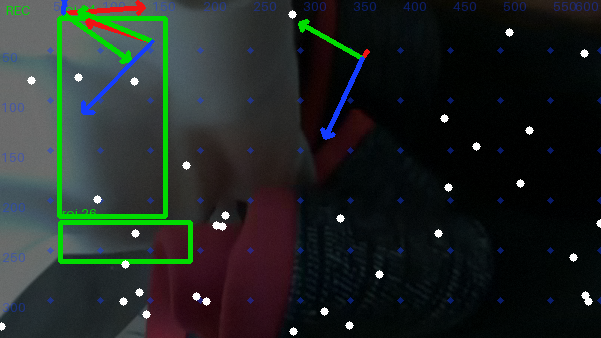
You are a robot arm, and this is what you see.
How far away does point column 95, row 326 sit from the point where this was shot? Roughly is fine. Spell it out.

Six inches.

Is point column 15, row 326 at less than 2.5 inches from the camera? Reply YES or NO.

NO.

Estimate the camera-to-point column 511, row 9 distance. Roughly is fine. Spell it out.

Eight inches.

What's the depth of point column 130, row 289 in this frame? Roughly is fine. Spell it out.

Six inches.

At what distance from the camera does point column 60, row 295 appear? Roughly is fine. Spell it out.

Six inches.

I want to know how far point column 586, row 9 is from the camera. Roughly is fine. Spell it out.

Eight inches.

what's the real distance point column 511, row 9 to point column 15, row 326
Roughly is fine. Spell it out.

Nine inches.

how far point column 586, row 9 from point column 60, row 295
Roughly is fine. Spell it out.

Nine inches.

